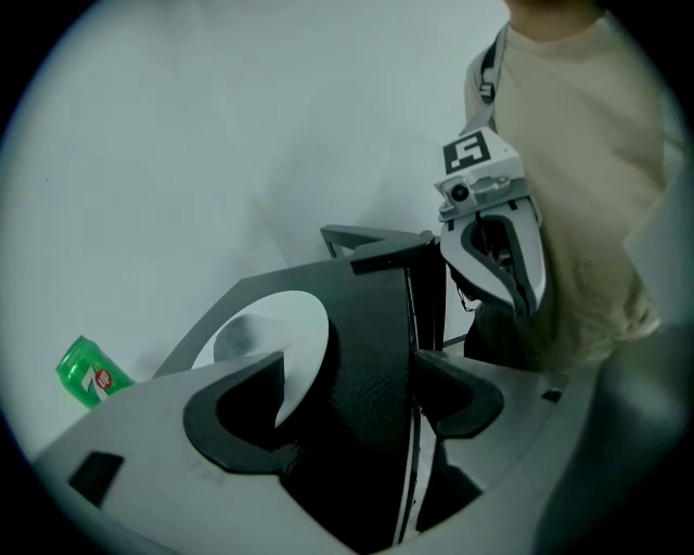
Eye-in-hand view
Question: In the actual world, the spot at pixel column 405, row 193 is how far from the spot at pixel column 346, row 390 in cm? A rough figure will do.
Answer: That's roughly 56 cm.

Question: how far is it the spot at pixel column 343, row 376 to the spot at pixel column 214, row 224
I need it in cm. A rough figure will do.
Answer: About 56 cm, straight-line.

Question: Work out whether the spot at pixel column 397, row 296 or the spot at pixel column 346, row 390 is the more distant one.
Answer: The spot at pixel column 397, row 296 sits farther back.

